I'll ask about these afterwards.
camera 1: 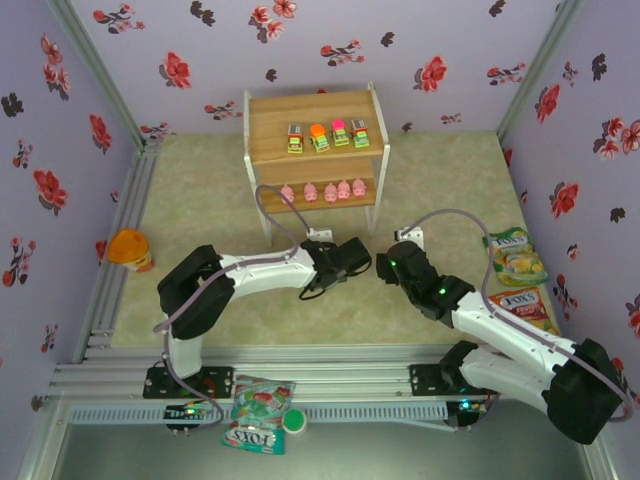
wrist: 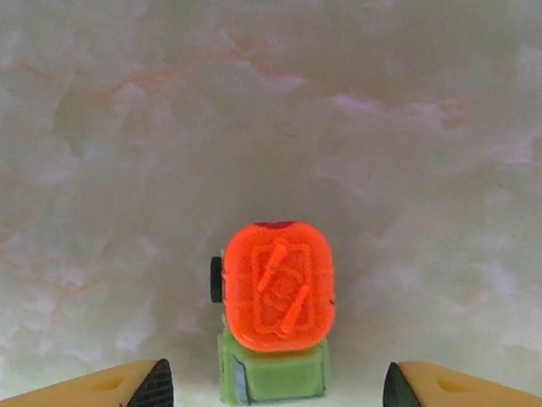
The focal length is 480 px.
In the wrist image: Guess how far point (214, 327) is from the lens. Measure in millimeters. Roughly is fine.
139
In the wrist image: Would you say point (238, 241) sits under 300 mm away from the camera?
yes
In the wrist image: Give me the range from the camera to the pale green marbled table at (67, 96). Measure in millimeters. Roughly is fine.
145
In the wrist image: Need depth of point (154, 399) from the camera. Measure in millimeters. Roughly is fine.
84
